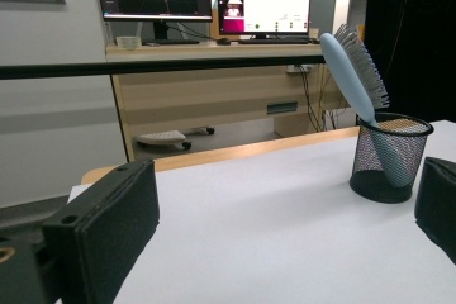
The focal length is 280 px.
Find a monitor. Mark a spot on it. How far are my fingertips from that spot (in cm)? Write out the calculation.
Where the fingertips would meet: pixel (279, 170), depth ≈ 11.4 cm
Monitor: pixel (259, 18), depth ≈ 172.8 cm
Ahead = object depth - fingertip depth = 172.8 - 11.4 = 161.4 cm
Right of the fingertips ≈ 0.6 cm
Down from the fingertips ≈ -85.1 cm
Total distance = √(ahead² + right² + down²) = √(161.4² + 0.6² + (-85.1)²) = 182.5 cm
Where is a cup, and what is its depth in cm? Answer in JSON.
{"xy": [390, 142], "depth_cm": 32.5}
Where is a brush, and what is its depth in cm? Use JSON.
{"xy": [347, 58], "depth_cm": 29.6}
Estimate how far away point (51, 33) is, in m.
1.096
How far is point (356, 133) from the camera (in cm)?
64.9
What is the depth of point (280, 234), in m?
0.300
